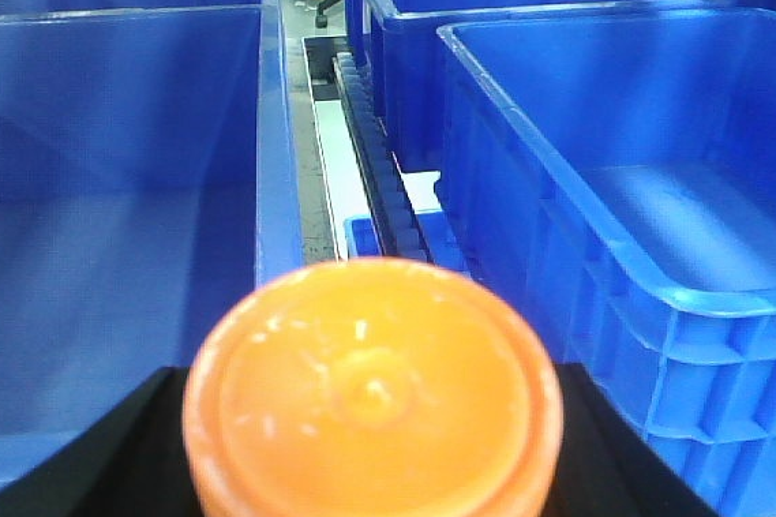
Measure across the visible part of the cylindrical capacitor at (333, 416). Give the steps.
Actual size ~ 4.8 cm
Edges: (183, 416), (562, 416)
Apparent size = 562 - 183 = 379 px
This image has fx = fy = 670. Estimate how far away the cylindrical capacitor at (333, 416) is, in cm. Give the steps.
Depth = focal length * actual size / apparent size = 670 * 4.8 / 379 = 8.5 cm
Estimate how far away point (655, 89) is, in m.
0.66
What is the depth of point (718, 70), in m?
0.65
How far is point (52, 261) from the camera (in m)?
0.55
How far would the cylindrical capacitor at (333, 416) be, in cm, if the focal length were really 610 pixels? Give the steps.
Depth = focal length * actual size / apparent size = 610 * 4.8 / 379 = 7.7 cm
